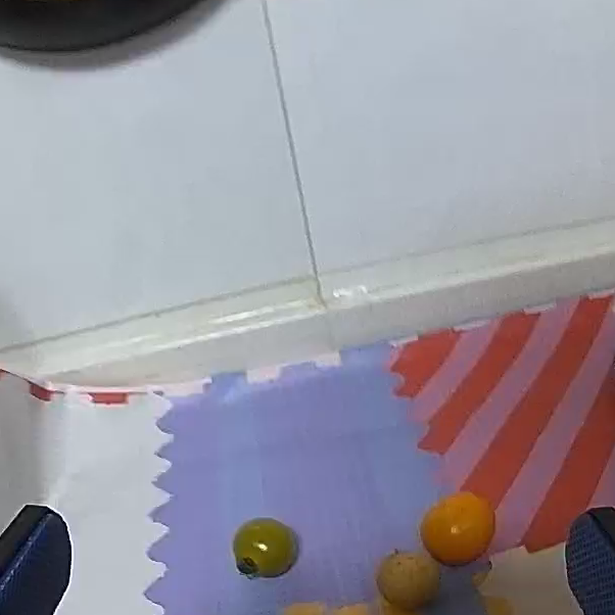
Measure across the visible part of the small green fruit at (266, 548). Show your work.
Actual span ~ 2.9 cm
Opposite edges: (233, 548), (297, 548)
Span in pixels = 297 - 233 = 64 px
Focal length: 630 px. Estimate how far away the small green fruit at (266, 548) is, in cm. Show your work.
Distance = focal length * actual span / span in pixels = 630 * 2.9 / 64 = 28.5 cm
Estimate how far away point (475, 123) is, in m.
0.376
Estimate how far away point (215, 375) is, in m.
0.417
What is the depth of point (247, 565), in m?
0.267
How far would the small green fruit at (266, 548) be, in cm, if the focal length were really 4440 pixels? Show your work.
Distance = focal length * actual span / span in pixels = 4440 * 2.9 / 64 = 201.2 cm
